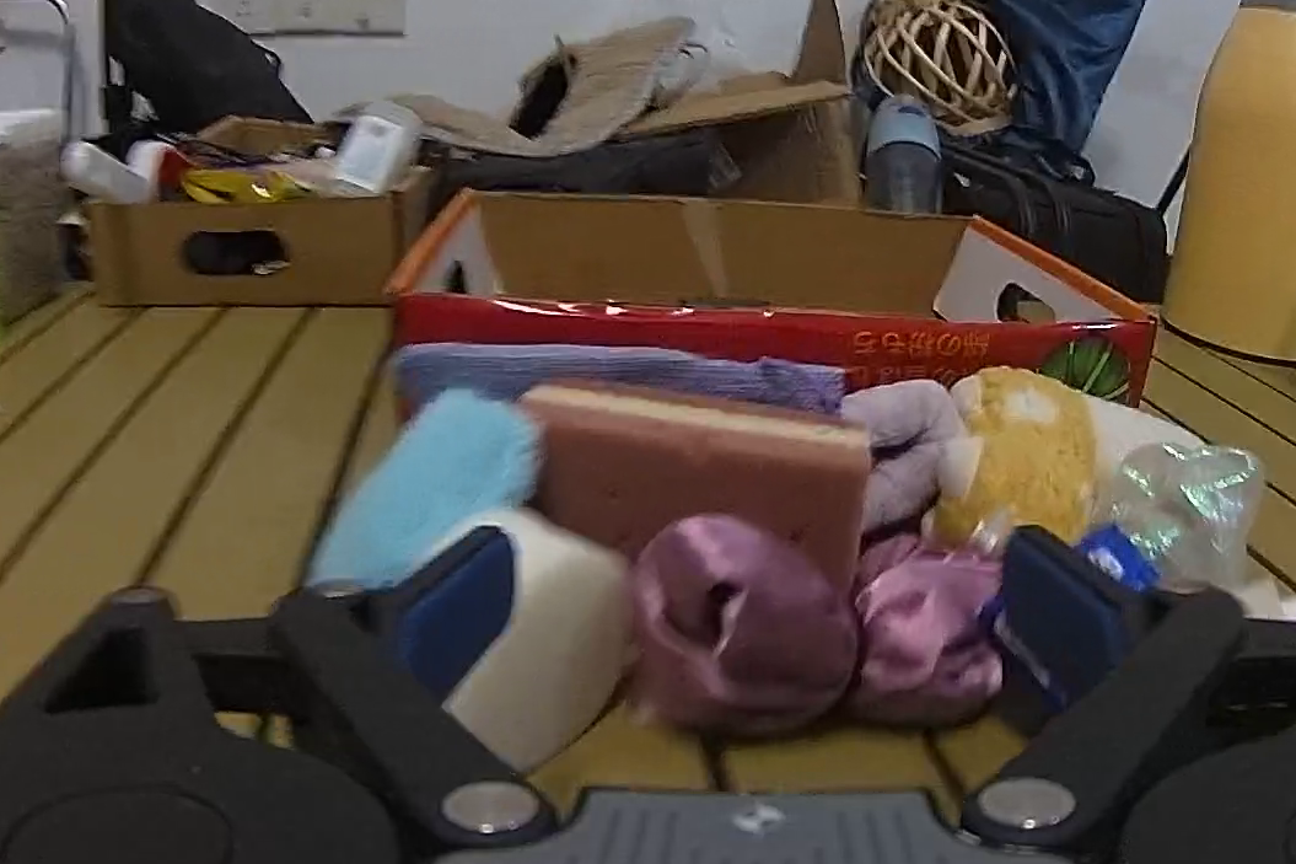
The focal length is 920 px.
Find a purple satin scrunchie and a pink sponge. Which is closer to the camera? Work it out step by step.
Purple satin scrunchie: pixel (742, 633), depth ≈ 19.5 cm
Pink sponge: pixel (633, 461), depth ≈ 23.7 cm
Comparison: 19.5 < 23.7
Closer: purple satin scrunchie
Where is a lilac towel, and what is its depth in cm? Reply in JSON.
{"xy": [504, 373], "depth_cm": 25.7}
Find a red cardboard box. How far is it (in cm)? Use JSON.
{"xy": [598, 256], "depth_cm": 55.1}
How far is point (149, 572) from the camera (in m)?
0.24
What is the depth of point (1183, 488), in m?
0.27
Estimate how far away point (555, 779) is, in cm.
19.9
